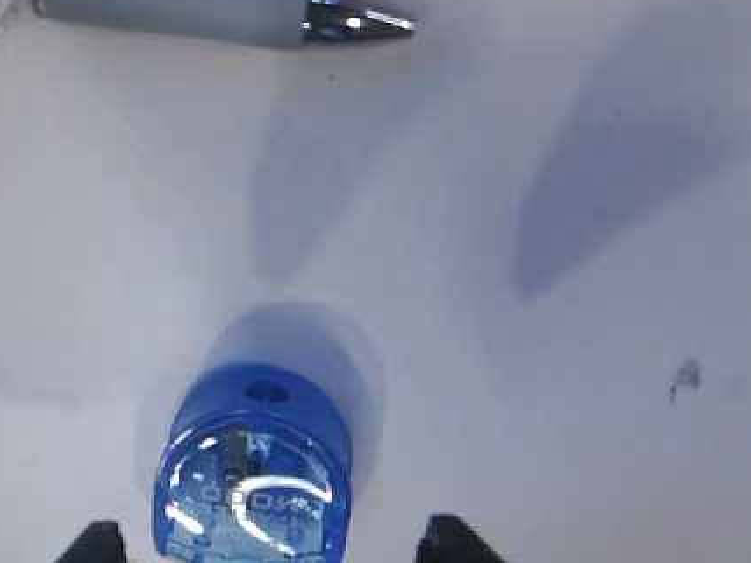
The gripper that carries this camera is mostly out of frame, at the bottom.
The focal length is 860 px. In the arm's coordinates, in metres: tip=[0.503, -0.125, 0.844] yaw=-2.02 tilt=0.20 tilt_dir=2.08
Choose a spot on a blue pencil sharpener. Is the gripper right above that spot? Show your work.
Blue pencil sharpener: pixel (253, 493)
Where the gripper would land: (283, 408)
Gap right in the picture ≈ -0.004 m
Gap up in the picture ≈ -0.015 m
Picture right, in the arm's axes = (cos(yaw), sin(yaw)) = (cos(-2.02), sin(-2.02)) = (-0.434, -0.901)
Picture up, in the arm's axes = (-sin(yaw), cos(yaw)) = (0.901, -0.434)
Move = gap right × picture right + gap up × picture up = -0.004 × (-0.434, -0.901) + (-0.015) × (0.901, -0.434) = (-0.012, 0.010) m
New position = tip + move = (0.503, -0.125) + (-0.012, 0.010) = (0.491, -0.115) m
Distance to move = √((-0.012)² + 0.010²) = 0.016 m
Lined up (within 0.02 m)? 0.016 < 0.02, so yes
